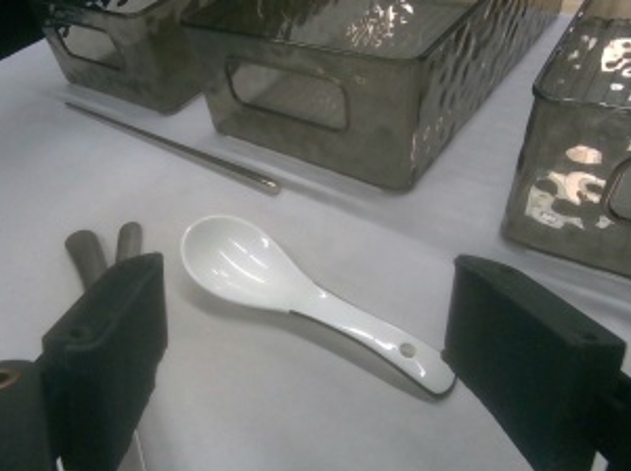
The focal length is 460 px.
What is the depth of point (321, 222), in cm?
24.6
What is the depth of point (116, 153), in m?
0.327
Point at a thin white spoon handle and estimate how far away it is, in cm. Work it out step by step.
Location: (403, 350)
Edge pixels: (307, 296), (453, 382)
Size in pixels = √((453 − 307)² + (382 − 296)²) = 169 px
Actual size ≈ 6.9 cm
Depth = focal length × actual size / size in pixels = 460 × 6.9 / 169 = 18.8 cm
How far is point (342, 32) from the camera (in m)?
0.396
